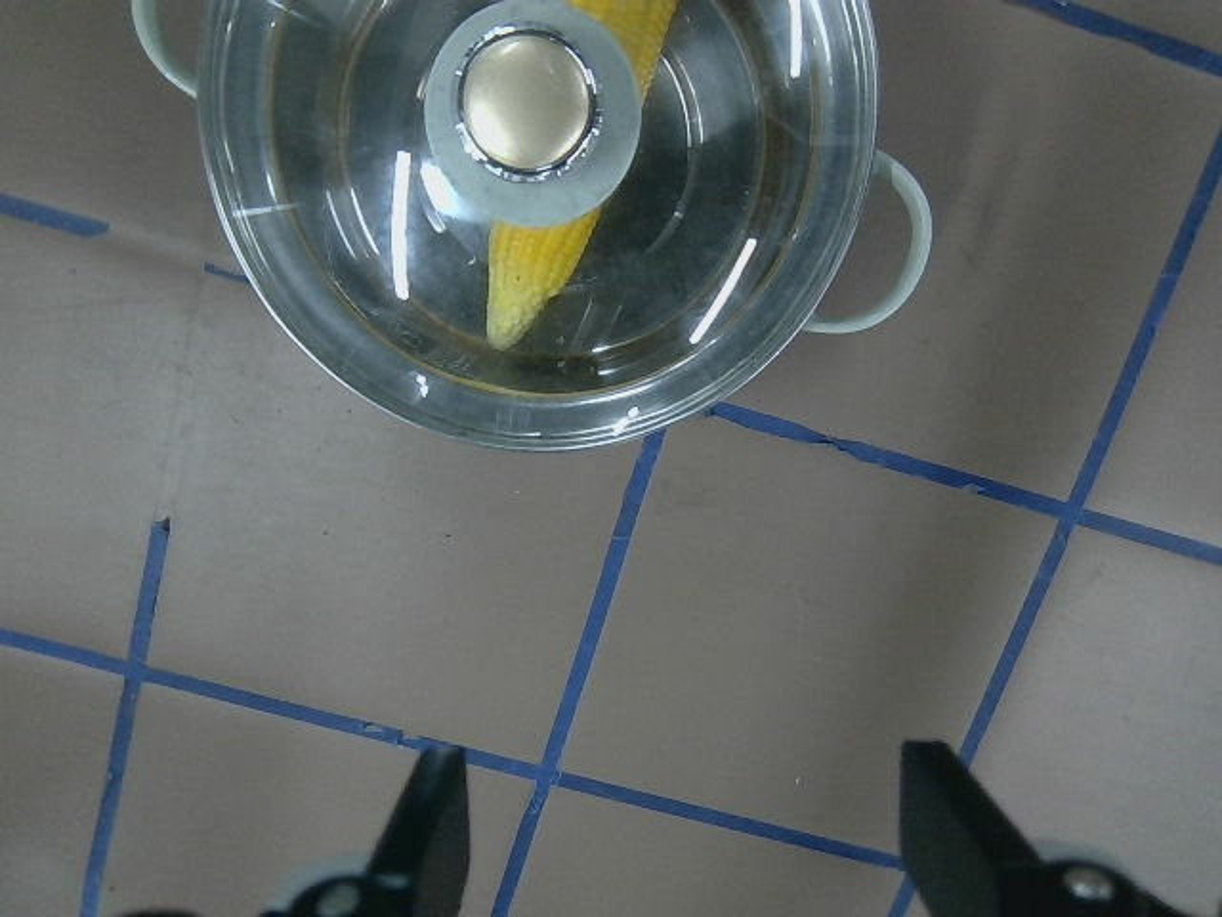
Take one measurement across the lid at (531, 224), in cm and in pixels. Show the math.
True span ≈ 23.1 cm
Edges: (226, 224), (854, 224)
Apparent span = 854 - 226 = 628 px
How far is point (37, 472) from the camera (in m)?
0.482
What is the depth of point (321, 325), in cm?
34.0
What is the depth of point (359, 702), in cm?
51.6
